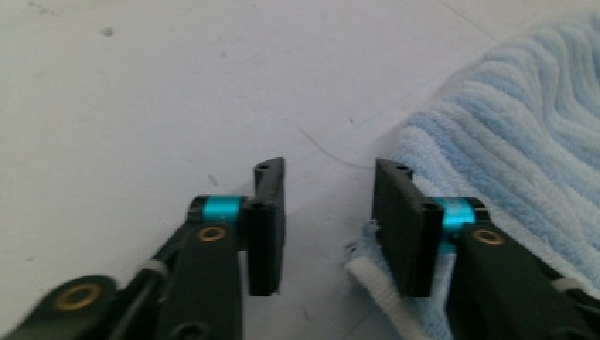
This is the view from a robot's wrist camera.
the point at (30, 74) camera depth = 13 cm.
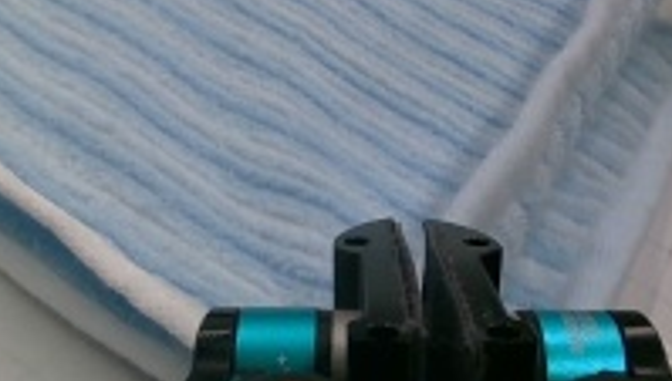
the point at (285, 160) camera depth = 19 cm.
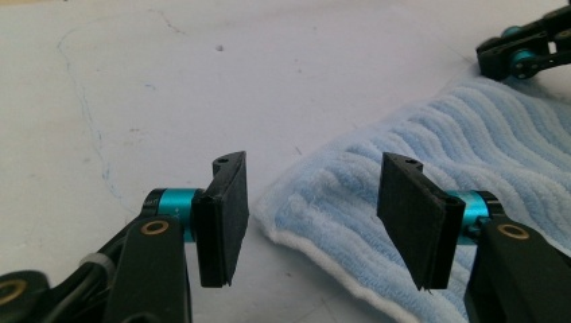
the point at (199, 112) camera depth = 17 cm.
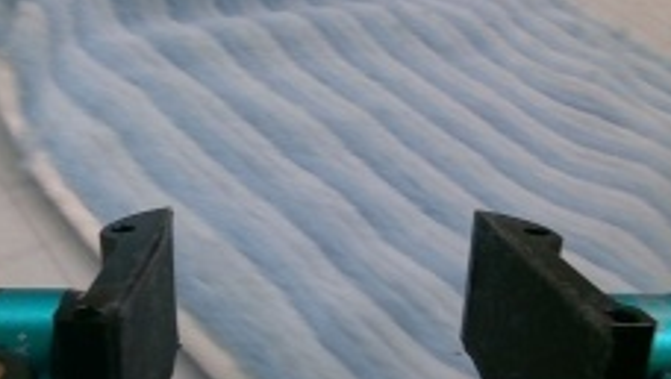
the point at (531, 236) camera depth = 10 cm.
